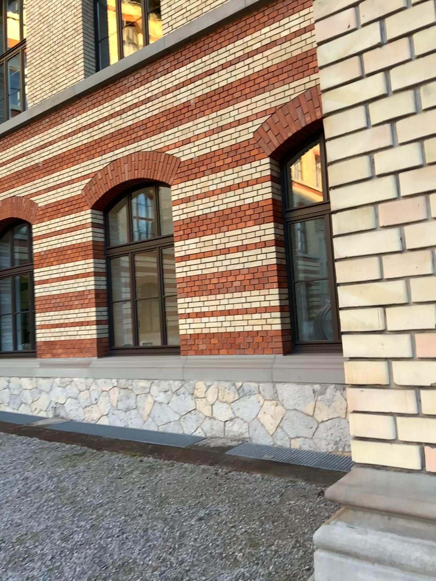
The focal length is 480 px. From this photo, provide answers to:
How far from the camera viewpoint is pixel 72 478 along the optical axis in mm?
4645

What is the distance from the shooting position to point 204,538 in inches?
130

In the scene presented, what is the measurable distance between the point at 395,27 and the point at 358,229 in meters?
0.53

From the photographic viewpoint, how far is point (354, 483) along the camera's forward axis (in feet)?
4.19

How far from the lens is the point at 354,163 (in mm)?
1327

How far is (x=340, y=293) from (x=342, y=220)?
0.20m

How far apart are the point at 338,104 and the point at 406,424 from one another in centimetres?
89

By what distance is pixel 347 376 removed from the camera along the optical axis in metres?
1.32

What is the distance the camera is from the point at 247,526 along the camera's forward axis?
3428 millimetres

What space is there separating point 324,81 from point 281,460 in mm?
3778

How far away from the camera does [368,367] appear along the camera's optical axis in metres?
1.28

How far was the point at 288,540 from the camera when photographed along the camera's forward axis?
319 centimetres

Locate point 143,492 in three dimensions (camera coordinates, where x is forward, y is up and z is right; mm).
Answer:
(4191, -1816, -644)

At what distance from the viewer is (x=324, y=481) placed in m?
4.14

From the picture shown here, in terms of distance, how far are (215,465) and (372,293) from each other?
12.8 feet

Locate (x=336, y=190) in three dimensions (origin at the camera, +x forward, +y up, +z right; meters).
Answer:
(1.37, 0.27, 0.34)

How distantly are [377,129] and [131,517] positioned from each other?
3446 millimetres

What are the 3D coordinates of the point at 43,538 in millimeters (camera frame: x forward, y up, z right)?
(3428, -1809, -1239)
